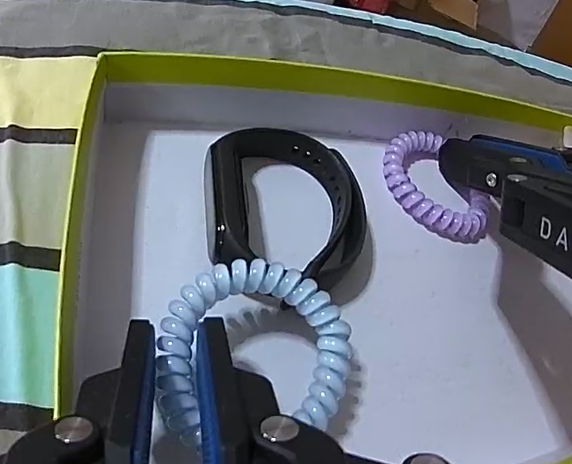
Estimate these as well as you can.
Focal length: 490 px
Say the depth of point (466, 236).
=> From the viewpoint of this photo, point (466, 236) is 19.2 centimeters away.
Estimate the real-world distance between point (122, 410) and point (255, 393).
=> As the crow flies, point (122, 410) to point (255, 393) is 2.7 centimeters.
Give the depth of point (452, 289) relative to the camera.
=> The camera sees point (452, 289) at a depth of 17.9 centimeters.
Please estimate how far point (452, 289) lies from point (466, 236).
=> From point (452, 289) to point (466, 236) it is 2.5 centimeters.
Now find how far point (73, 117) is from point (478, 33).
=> The direct distance between point (478, 33) and point (73, 117) works out to 140.9 centimeters.
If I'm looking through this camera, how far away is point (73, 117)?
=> Along the camera's viewing axis, point (73, 117) is 17.0 centimeters out.
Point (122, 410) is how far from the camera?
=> Seen from the camera, point (122, 410) lies at a depth of 8.3 centimeters.
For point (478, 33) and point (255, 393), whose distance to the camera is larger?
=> Between point (478, 33) and point (255, 393), the more distant from the lens is point (478, 33).
